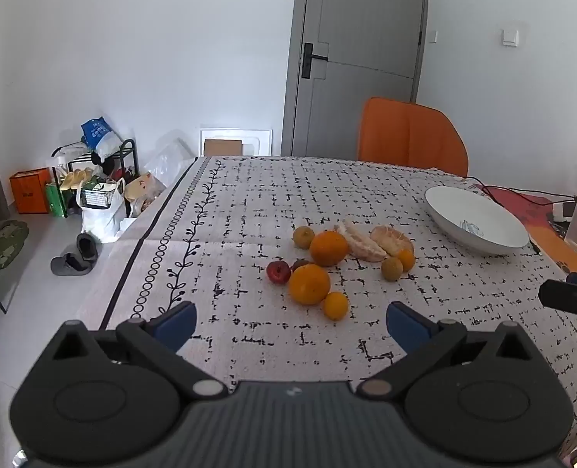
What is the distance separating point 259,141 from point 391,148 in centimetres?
107.6

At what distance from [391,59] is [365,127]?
117.0cm

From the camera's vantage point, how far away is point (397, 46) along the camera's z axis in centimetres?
149.4

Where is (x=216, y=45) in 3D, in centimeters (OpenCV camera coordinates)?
(-44.2, -114.6, 143.9)

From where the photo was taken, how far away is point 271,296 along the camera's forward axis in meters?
0.276

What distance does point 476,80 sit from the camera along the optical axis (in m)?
1.078

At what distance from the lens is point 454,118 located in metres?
1.312

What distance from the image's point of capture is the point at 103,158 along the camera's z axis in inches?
58.95

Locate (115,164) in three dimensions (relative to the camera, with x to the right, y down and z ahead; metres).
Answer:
(-1.149, -0.462, 1.625)

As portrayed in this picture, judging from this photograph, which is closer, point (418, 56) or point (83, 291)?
point (83, 291)

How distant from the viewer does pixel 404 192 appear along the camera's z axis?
1.732 feet

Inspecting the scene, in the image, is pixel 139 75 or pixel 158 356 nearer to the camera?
pixel 158 356

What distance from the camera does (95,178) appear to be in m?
1.514

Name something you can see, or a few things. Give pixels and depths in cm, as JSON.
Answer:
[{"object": "desk", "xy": [257, 193], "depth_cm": 46.9}]

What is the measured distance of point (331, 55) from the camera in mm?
1519

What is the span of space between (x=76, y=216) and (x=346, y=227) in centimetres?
210.6

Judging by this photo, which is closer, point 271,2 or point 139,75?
point 271,2

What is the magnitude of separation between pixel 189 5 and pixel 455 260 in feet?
6.235
